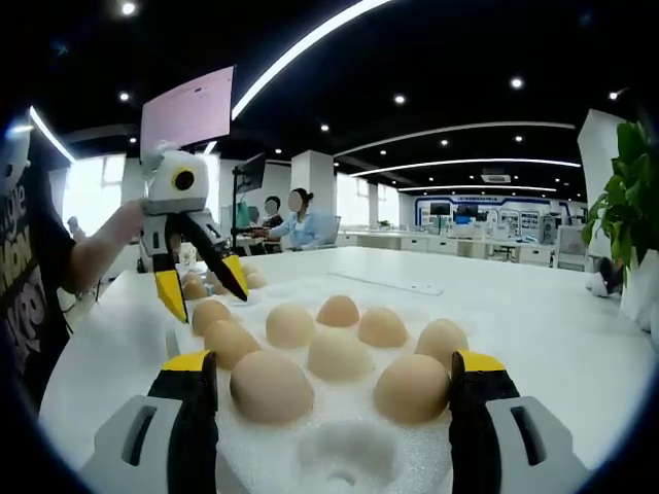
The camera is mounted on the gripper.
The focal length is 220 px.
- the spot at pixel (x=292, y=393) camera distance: 0.1 metres
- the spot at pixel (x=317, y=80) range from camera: 2.3 metres
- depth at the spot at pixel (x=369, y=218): 6.3 metres
